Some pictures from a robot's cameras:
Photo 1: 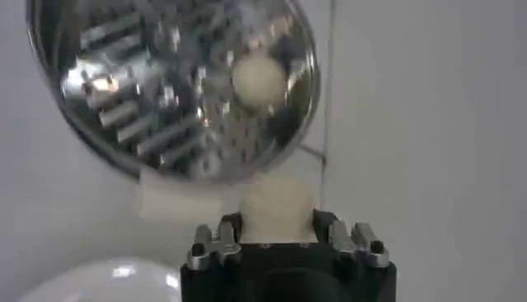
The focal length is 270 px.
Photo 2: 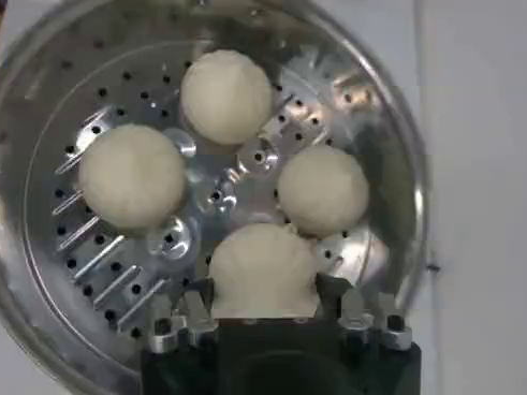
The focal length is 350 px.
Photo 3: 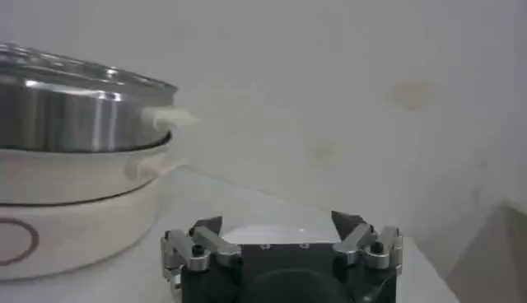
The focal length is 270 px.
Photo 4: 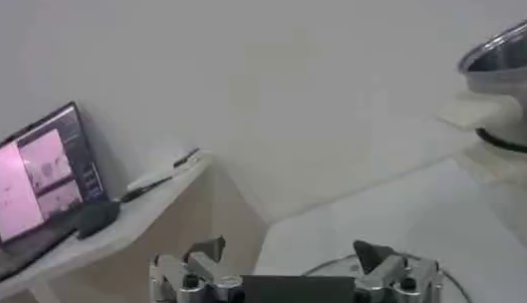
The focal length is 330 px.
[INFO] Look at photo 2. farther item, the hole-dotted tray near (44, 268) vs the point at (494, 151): The point at (494, 151).
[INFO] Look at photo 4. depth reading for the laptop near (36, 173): 0.80 m.
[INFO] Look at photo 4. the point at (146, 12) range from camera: 0.70 m.
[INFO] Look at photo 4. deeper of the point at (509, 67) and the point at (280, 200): The point at (280, 200).
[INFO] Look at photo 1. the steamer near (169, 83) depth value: 0.33 m.
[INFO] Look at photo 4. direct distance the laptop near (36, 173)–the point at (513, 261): 0.94 m.
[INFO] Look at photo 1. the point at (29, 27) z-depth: 0.21 m.
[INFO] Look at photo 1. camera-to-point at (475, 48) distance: 0.37 m.
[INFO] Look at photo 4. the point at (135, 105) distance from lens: 0.76 m.
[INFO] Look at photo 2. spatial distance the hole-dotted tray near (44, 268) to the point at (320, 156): 0.22 m.
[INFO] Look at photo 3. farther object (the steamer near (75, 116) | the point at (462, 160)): The point at (462, 160).
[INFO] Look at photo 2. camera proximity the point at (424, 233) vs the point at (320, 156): The point at (424, 233).
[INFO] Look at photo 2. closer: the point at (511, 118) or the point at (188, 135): The point at (188, 135).
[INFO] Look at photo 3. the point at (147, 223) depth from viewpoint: 0.38 m.
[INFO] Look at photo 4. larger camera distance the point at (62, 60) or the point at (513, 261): The point at (62, 60).
